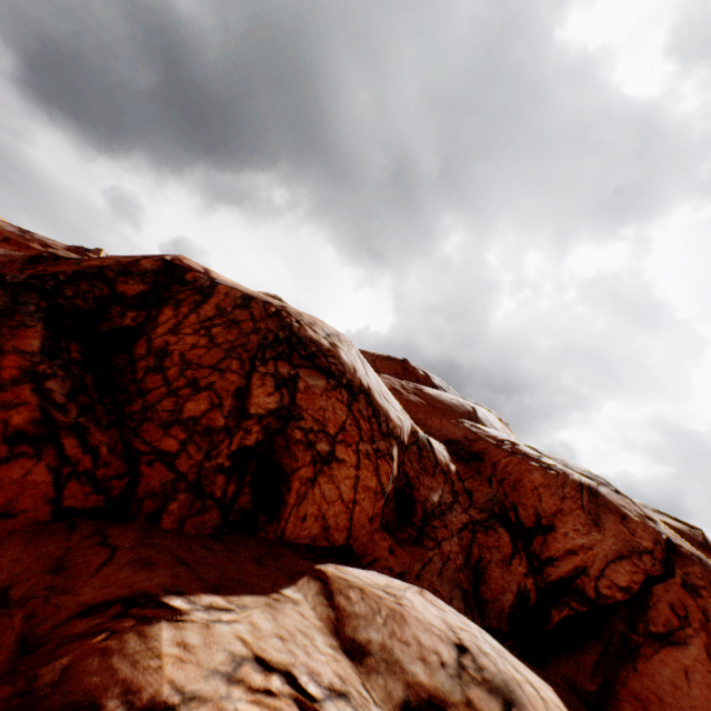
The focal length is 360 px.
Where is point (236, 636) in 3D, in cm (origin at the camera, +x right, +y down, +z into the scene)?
(-163, 382, 484)

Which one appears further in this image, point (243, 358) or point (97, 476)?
point (243, 358)

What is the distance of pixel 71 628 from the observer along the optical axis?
4.37 m

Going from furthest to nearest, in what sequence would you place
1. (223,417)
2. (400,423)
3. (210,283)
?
(400,423)
(210,283)
(223,417)

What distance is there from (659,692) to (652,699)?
33cm

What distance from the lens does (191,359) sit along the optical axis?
8305 millimetres

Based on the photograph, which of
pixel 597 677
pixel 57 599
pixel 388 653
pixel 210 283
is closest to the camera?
pixel 57 599

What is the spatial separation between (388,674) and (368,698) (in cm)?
55

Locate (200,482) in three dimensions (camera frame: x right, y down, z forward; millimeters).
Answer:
(-3082, 2530, 7070)

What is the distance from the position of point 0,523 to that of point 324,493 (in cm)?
592

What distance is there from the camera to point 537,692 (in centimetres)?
629

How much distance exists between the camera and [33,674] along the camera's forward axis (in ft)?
12.5

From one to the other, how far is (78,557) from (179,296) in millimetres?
6081

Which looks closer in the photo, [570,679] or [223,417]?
[223,417]

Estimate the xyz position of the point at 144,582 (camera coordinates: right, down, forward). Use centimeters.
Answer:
(-305, 330, 516)

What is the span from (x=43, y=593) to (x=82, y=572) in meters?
0.47

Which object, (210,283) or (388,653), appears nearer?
(388,653)

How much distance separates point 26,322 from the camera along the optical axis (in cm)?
721

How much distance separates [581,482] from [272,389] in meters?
13.3

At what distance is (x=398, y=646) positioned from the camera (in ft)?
19.5

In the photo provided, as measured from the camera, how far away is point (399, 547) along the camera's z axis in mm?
10391

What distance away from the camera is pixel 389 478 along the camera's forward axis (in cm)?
1016

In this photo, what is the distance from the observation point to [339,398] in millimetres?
9703
